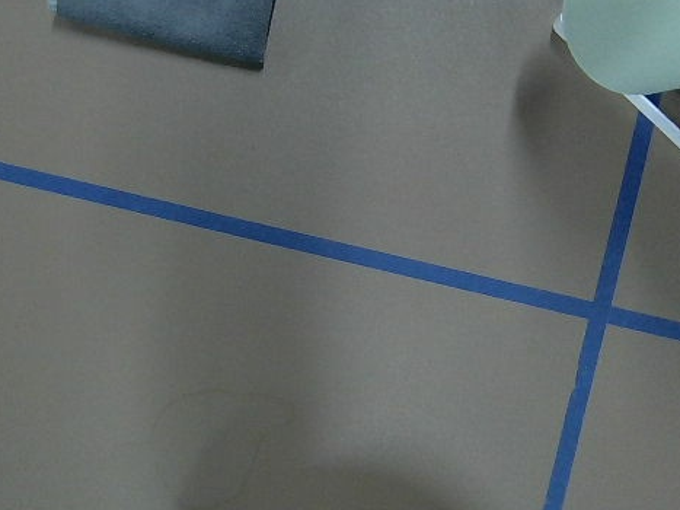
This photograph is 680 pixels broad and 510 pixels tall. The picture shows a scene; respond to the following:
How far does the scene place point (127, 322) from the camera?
0.384 meters

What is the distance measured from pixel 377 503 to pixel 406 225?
157 millimetres

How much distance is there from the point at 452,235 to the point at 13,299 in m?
0.254

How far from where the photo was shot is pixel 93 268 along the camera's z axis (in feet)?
1.258

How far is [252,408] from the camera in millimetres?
384

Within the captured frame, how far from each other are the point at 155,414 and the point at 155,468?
0.101ft

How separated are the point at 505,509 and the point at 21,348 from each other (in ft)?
0.949

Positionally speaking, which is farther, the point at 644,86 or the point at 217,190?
the point at 217,190

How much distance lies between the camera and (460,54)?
0.375 meters

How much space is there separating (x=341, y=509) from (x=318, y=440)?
4.0 cm

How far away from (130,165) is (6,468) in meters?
0.189

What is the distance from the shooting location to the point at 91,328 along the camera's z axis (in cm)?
38.5

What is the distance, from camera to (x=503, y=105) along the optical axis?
375 mm

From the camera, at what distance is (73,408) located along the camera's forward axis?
1.267 feet

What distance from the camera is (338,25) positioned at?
376mm

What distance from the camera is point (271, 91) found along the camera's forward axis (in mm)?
378

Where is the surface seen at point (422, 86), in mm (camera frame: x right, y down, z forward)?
(47, -94, 376)

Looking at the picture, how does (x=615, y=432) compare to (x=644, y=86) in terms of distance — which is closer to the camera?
(x=644, y=86)

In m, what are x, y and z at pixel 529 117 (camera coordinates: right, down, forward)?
(0.105, -0.077, 0.375)

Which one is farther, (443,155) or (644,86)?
(443,155)

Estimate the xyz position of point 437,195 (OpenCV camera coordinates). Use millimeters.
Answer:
(55, -33, 378)
